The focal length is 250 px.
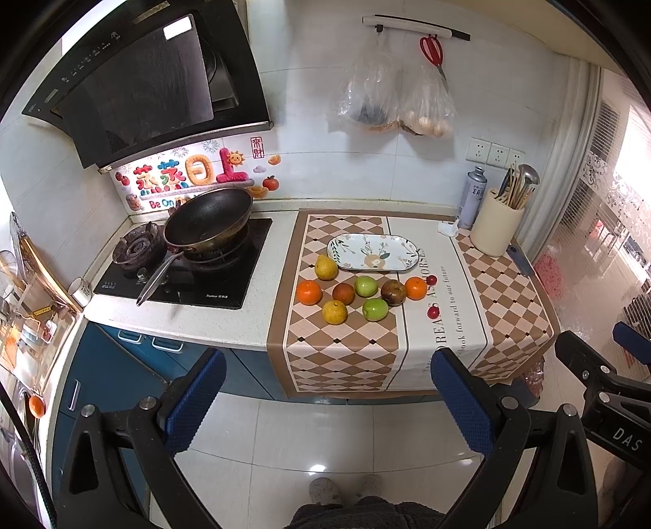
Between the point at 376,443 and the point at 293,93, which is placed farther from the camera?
the point at 376,443

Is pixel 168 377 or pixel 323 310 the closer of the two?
pixel 323 310

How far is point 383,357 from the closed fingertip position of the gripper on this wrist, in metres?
0.480

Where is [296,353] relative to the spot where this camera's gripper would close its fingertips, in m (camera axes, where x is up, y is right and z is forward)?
(-0.148, -0.074, 0.437)

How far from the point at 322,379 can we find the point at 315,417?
0.613 metres

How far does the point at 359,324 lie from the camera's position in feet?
1.949

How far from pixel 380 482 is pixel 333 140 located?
4.746 ft

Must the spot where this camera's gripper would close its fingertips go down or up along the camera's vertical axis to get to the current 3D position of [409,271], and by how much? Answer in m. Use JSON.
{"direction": "up", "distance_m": 0.049}

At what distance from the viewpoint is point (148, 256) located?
2.505ft

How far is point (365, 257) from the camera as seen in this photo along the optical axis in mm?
743

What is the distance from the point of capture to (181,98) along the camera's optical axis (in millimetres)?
418

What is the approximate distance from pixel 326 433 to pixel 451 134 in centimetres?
134.1

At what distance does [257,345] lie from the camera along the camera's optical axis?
1.854 ft

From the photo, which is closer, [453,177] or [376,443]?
[453,177]

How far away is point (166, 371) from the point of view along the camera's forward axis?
0.950 meters

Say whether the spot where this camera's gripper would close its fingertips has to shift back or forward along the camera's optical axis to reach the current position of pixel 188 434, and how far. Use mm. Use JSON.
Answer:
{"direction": "back", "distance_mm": 61}

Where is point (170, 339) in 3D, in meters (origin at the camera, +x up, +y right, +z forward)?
(-0.187, -0.465, 0.616)

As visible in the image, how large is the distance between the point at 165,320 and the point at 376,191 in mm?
830

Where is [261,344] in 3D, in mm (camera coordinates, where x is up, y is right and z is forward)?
(-161, -158, 564)

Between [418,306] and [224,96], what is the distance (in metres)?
0.809

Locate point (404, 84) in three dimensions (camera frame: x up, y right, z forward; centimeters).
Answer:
(55.8, 22.3, 53.9)

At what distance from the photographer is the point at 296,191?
0.891 metres

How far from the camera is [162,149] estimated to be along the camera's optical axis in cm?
63.9

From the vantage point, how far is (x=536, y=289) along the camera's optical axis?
0.636m

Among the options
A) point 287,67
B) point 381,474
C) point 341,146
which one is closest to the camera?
point 287,67

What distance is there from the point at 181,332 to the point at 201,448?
2.935 feet

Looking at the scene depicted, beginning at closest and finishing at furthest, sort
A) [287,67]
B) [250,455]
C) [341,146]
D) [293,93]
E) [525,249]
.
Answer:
[287,67] → [293,93] → [341,146] → [525,249] → [250,455]
